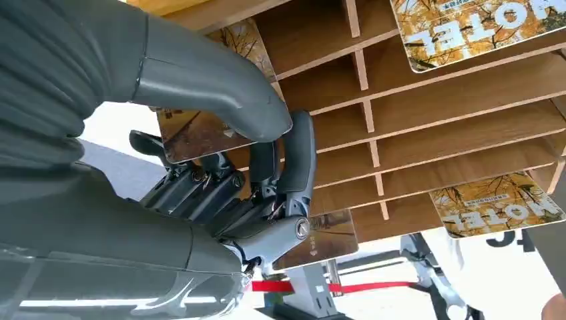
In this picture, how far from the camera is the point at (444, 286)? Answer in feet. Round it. 5 ft.
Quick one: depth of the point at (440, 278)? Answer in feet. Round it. 5 ft.
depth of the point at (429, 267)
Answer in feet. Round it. 6 ft.
